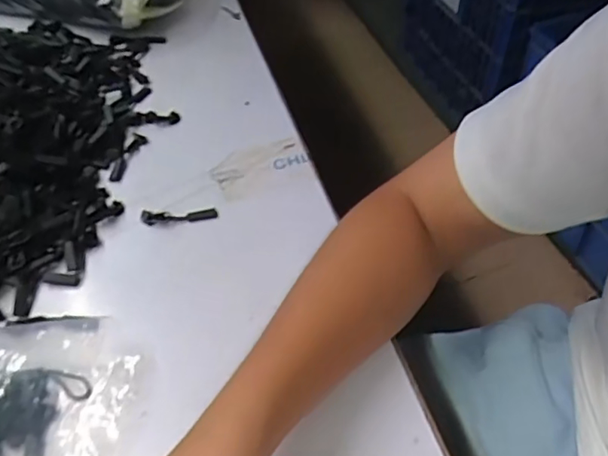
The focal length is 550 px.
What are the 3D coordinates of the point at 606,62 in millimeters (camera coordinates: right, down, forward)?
(141, -77, 243)

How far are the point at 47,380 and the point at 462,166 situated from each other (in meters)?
0.301

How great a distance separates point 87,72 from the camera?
1.919 feet

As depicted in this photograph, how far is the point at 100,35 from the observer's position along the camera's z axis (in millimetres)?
633

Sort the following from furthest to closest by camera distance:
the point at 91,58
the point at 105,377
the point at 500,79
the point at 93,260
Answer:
1. the point at 500,79
2. the point at 91,58
3. the point at 93,260
4. the point at 105,377

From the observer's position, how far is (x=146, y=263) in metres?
0.435

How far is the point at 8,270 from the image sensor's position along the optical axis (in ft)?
1.386

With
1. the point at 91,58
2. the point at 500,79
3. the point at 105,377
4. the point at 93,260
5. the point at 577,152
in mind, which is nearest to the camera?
the point at 577,152

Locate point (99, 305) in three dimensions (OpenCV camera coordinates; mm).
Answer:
(-148, 56, 412)

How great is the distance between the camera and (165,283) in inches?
16.74

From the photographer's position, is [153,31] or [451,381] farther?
[153,31]

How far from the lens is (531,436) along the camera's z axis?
41.1 centimetres

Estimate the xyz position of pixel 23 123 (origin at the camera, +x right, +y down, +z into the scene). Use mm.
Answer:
(-239, -90, 492)

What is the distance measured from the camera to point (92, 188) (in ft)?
1.591

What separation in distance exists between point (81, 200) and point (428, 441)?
333mm

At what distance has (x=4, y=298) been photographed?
16.60 inches

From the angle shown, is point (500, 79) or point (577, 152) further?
point (500, 79)

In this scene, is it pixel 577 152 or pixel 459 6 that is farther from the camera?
pixel 459 6

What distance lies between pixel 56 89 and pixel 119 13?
114 millimetres

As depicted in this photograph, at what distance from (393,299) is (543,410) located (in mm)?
173

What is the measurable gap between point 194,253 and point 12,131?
7.19 inches

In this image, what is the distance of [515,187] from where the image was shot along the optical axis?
29.3 centimetres
